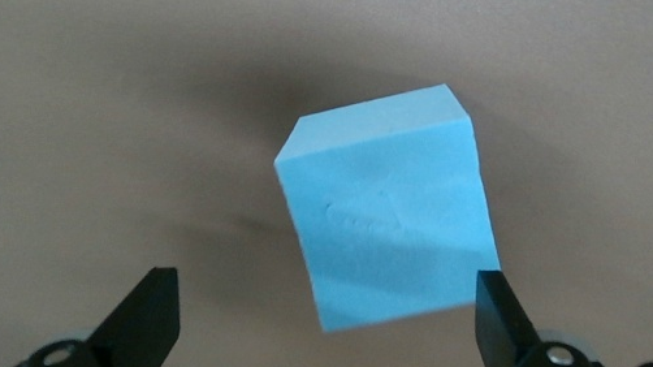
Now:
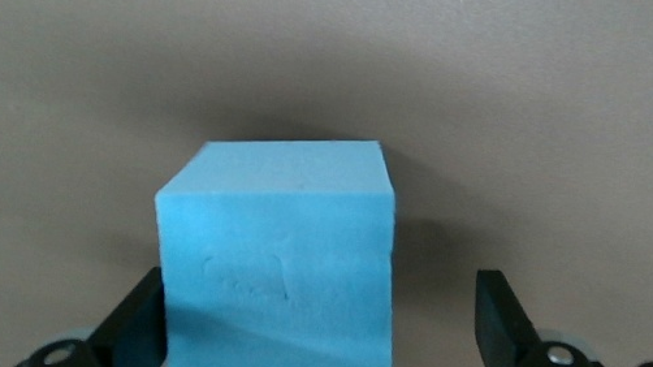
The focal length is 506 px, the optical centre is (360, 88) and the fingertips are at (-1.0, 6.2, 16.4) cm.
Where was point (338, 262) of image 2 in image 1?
[436, 186]
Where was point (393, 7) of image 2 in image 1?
out of view
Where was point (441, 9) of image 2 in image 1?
out of view
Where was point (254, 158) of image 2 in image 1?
[343, 118]
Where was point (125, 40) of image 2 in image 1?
[220, 17]
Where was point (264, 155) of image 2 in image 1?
[350, 115]
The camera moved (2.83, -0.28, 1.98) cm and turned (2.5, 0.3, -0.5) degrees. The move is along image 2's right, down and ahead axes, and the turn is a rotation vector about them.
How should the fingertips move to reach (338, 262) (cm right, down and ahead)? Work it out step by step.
In image 1: (436, 186)
Lens distortion: small
With the camera's turn undone = (436, 186) rotated by (-2.5, -0.3, 0.5) degrees = (433, 210)
Shift in x = 433 − 338 = 95 px
Pixels from centre = 433 − 360 = 73 px
Depth = (focal length × move right − pixels from centre × move ahead) ÷ shift = (506 × 2.83 − 73 × 1.98) ÷ 95 = (1431.98 − 144.54) ÷ 95 = 1287.44 ÷ 95 = 13.6 cm
Right of the camera = (x − centre x) × depth ÷ focal length = (338 − 360) × 13.6 ÷ 506 = -0.6 cm
Down from the camera = (y − centre y) × depth ÷ focal length = (262 − 88) × 13.6 ÷ 506 = 4.7 cm
From the fingertips = (right, down, depth) − fingertips = (-0.6, 4.7, 13.6) − (-1.0, 6.2, 16.4) = (0.4, -1.5, -2.8) cm
Is that point where the fingertips would close? no
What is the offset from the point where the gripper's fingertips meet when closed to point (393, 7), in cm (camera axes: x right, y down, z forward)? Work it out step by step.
In image 1: out of view, so can't triangulate
Depth ≈ 17.7 cm
Right of the camera = (x − centre x) × depth ÷ focal length = (393 − 360) × 17.7 ÷ 506 = 1.2 cm
Down from the camera = (y − centre y) × depth ÷ focal length = (7 − 88) × 17.7 ÷ 506 = -2.8 cm
From the fingertips = (right, down, depth) − fingertips = (1.2, -2.8, 17.7) − (-1.0, 6.2, 16.4) = (2.2, -9.0, 1.3) cm
Is that point where the fingertips would close? no
